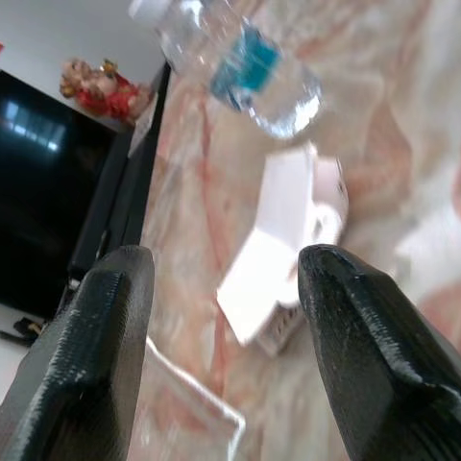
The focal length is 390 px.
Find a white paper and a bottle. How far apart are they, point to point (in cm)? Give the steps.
White paper: at (286, 254), depth ≈ 21.1 cm
Bottle: at (238, 62), depth ≈ 24.6 cm
Gap across the image ≈ 12.1 cm
Depth gap = 24.6 − 21.1 = 3.5 cm
Distance = √(gap across the image² + depth gap²) = √(12.1² + 3.5²) = 12.6 cm
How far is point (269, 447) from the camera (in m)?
0.189
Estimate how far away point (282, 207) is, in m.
0.227
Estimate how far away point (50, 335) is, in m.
0.063
